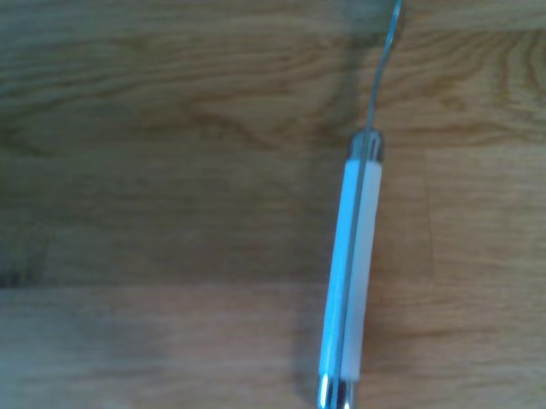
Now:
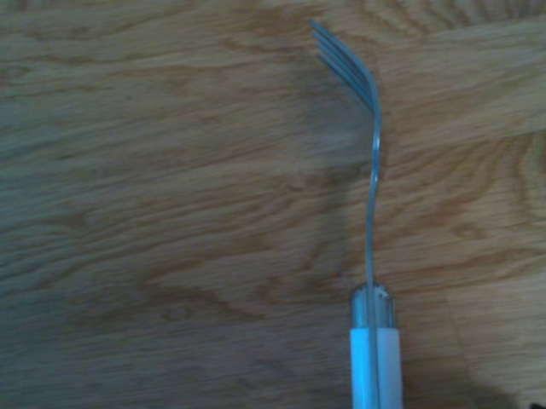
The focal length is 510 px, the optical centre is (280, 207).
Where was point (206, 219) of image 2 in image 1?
[242, 62]
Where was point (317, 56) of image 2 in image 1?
out of view
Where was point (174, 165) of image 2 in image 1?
[220, 10]
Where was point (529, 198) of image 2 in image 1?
[508, 84]
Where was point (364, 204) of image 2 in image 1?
[375, 69]
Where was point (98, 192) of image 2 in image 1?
[154, 24]
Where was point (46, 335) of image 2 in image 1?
[108, 134]
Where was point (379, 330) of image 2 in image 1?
[368, 162]
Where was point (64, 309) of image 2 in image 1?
[122, 116]
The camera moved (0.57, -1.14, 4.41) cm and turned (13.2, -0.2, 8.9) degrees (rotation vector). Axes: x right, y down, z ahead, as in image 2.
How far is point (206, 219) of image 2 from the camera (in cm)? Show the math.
Same point in image 1: (242, 62)
Lens distortion: small
With the camera's turn undone = (242, 62) rotated by (-13.2, 0.2, -8.9) degrees = (233, 190)
Disparity in y = 190 - 219 = -29 px
Pixels from centre = 190 - 207 = -17 px
Depth = (focal length * move down - pixels from centre * move ahead) / disparity = (510 * (-1.14) - (-17) * 4.41) / (-29) = (-581.4 - (-74.97)) / (-29) = -506.43 / (-29) = 17.5 cm
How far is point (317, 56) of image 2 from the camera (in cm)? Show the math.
Same point in image 1: out of view, so can't triangulate
Estimated depth: about 20.4 cm
